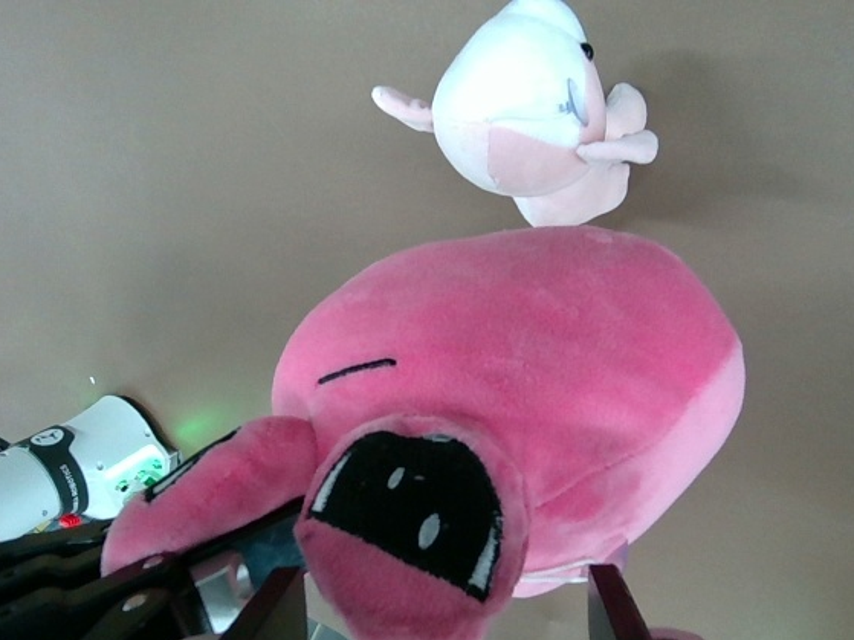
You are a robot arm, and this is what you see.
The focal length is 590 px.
Input: Where do I need to move, side to side and up and down, to be pointing at the toy located at x=520, y=118? Round it.
Output: 0.03 m to the right, then 0.18 m up.
Input: How much more forward travel do the fingers need to be level with the toy located at x=520, y=118? Round it.
Output: Approximately 0.18 m.
